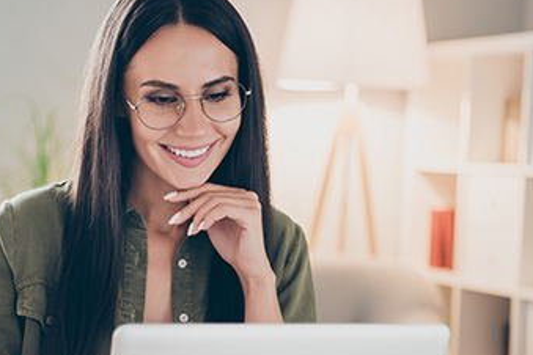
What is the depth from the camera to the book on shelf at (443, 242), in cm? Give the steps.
Edges: (443, 209), (440, 268)
Actual size parallel to the image plane ≈ 20.6 cm
Apparent size = √((443 - 440)² + (268 - 209)²) = 59 px
Focal length ≈ 1130 px
Distance = focal length · actual size / apparent size = 1130 · 20.6 / 59 = 394.5 cm
